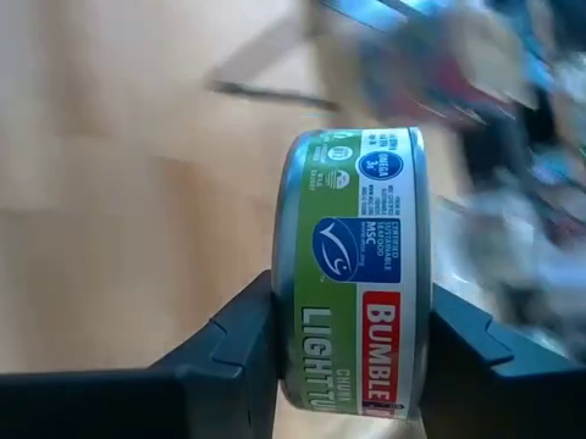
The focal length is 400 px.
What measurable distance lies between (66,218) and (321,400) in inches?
9.91

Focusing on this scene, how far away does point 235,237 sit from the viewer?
0.376 meters

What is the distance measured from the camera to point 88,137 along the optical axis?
297mm

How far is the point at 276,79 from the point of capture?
1.505 ft

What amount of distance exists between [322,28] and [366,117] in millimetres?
138

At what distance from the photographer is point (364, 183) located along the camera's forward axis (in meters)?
0.084

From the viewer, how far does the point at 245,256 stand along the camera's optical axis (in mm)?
381

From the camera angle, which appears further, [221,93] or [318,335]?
[221,93]

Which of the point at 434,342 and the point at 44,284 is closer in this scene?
the point at 434,342

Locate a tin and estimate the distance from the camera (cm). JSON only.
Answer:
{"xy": [352, 268], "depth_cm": 7.9}

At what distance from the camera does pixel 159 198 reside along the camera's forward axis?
0.329 m

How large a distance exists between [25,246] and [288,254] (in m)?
0.243

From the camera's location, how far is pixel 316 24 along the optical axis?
0.539 meters

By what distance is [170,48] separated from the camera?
1.193ft

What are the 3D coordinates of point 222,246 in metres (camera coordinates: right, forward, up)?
(-0.063, 0.365, -0.025)

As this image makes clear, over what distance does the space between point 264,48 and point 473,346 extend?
451mm

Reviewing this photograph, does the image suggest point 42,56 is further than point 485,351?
Yes

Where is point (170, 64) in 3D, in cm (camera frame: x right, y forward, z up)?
(-11.0, 36.0, 14.0)
